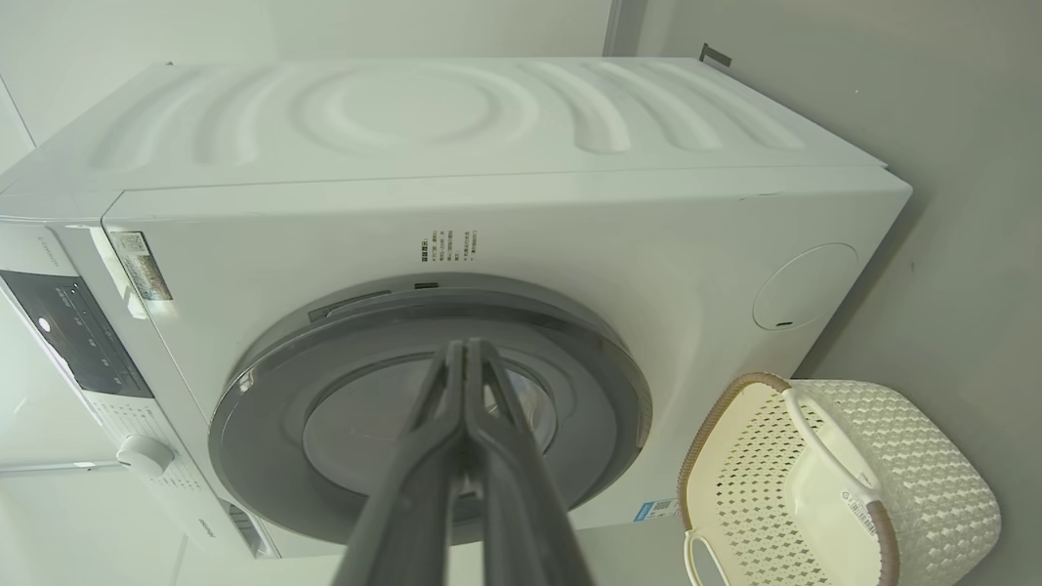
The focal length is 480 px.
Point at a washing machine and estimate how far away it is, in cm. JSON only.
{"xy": [283, 222], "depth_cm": 36.7}
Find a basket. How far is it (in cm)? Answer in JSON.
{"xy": [883, 520], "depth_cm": 35.5}
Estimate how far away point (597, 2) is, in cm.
85.9
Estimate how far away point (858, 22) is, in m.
0.501
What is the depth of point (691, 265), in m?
0.443
